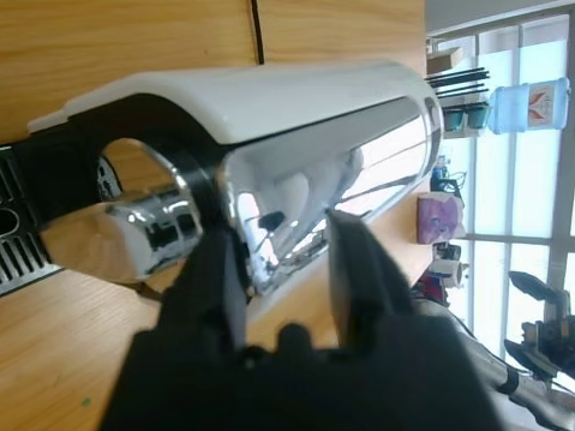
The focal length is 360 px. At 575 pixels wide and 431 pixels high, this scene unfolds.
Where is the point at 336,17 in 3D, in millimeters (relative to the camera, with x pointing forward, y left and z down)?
(552, -73, -292)

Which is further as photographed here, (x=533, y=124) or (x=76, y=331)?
(x=533, y=124)

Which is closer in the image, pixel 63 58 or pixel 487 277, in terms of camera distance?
pixel 63 58

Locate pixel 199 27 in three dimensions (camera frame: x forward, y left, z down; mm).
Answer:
(355, 84, -180)

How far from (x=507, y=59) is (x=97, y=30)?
2.790 m

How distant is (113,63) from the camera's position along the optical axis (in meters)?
0.289

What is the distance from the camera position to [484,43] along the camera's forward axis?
8.088 ft

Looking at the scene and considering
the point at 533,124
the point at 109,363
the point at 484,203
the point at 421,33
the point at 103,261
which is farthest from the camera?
the point at 484,203

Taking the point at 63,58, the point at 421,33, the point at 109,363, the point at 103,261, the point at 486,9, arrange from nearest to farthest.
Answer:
the point at 103,261 < the point at 63,58 < the point at 109,363 < the point at 421,33 < the point at 486,9

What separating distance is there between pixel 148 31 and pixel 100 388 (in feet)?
0.994

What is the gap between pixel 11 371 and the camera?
0.236 metres

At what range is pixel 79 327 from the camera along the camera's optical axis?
27.2cm

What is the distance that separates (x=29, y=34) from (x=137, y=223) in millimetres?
219

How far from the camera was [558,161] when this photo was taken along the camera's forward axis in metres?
2.387

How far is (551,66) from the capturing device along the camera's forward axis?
2300mm

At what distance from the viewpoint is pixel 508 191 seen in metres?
2.569

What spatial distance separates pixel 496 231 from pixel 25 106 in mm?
2980

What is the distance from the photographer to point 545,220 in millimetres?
2483

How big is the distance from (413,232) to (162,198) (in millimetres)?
835

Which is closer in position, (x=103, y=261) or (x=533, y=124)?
(x=103, y=261)

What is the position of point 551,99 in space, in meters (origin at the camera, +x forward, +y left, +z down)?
(1.380, -0.992, -0.436)

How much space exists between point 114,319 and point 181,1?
29.0 cm

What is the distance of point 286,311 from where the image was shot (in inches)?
19.35
